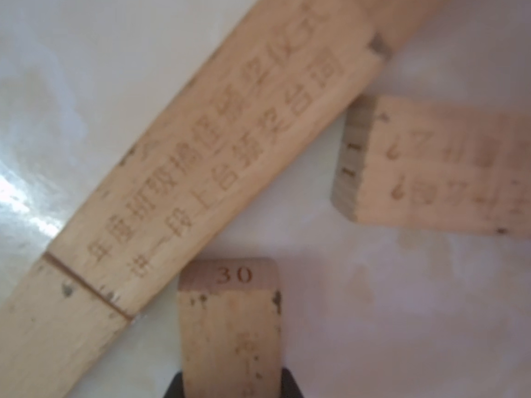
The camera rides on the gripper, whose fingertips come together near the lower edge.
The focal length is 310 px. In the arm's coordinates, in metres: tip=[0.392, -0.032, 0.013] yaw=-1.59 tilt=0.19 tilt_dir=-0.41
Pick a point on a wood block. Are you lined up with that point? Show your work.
Wood block: pixel (228, 292)
Spot straight below the gripper: (228, 388)
Offset right in the image: about -0.001 m
Offset up in the image: about 0.039 m
Image right, in the arm's axes = (cos(yaw), sin(yaw)) = (cos(-1.59), sin(-1.59)) = (-0.019, -1.000)
Image up, in the arm's axes = (-sin(yaw), cos(yaw)) = (1.000, -0.019)
Move = offset right * image right + offset up * image up = -0.001 * (-0.019, -1.000) + 0.039 * (1.000, -0.019) = (0.039, 0.000) m
New position = tip + move = (0.392, -0.032) + (0.039, 0.000) = (0.431, -0.032) m
Length of the move = sqrt(0.039^2 + 0.000^2) = 0.039 m
Lined up (within 0.02 m)? 0.039 >= 0.02, so no
